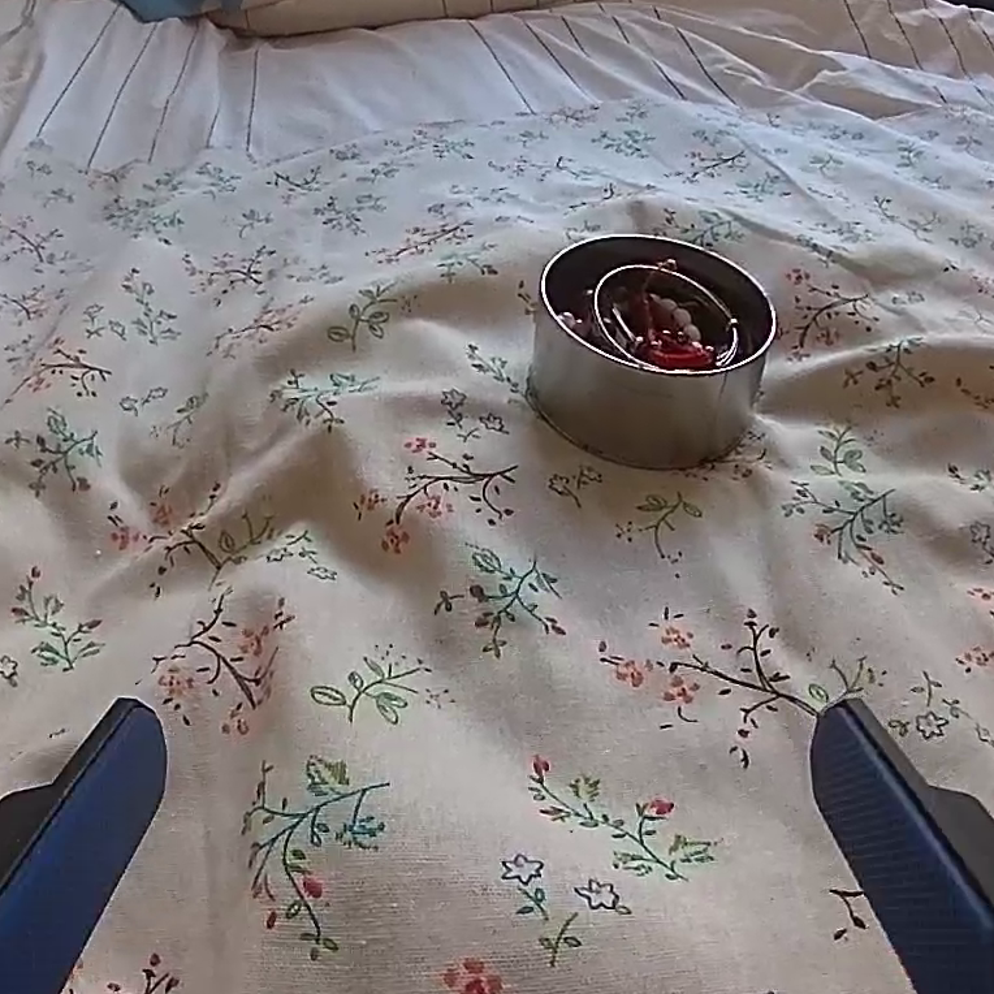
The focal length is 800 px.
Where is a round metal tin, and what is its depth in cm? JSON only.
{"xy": [651, 402], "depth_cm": 29.2}
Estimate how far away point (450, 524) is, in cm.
26.6
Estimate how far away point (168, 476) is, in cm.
31.9
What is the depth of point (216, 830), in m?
0.20
